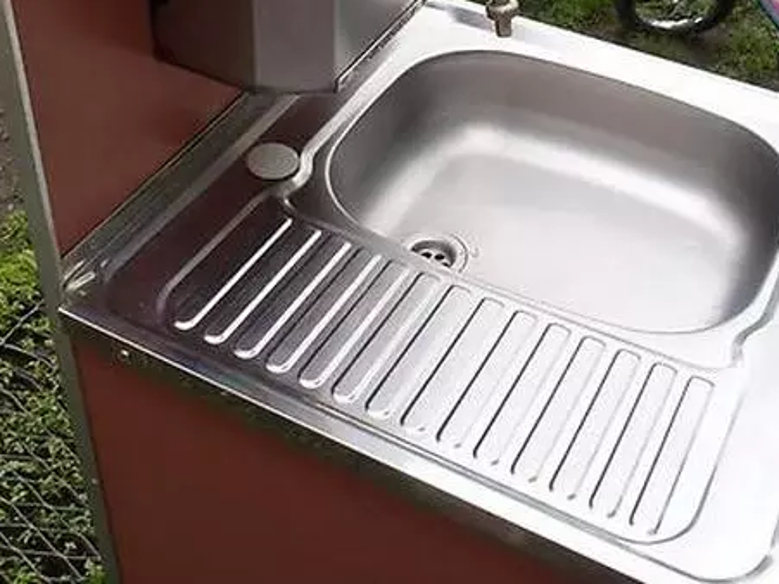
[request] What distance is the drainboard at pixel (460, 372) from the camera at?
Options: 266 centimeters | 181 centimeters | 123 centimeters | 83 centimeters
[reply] 123 centimeters
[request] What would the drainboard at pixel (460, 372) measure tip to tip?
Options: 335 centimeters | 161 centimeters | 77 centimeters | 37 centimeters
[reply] 37 centimeters
